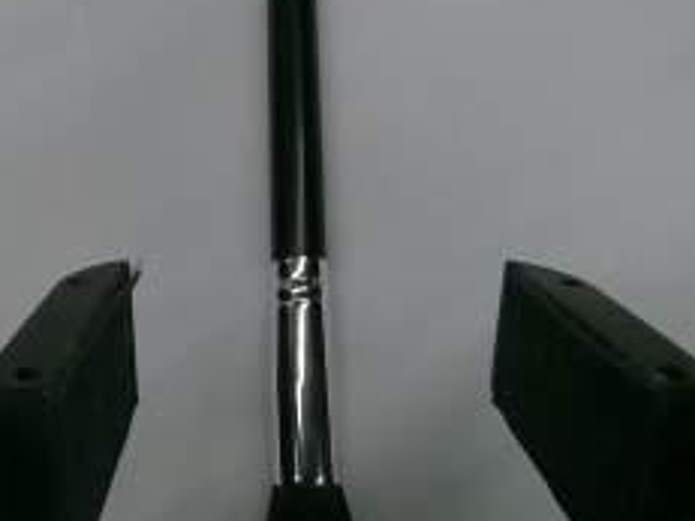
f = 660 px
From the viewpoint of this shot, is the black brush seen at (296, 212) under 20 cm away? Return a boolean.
true

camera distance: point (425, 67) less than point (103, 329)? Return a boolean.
false

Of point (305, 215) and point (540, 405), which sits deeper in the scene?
point (305, 215)

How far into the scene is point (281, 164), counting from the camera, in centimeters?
roughly 14.2 cm

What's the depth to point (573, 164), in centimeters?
roughly 15.3 cm

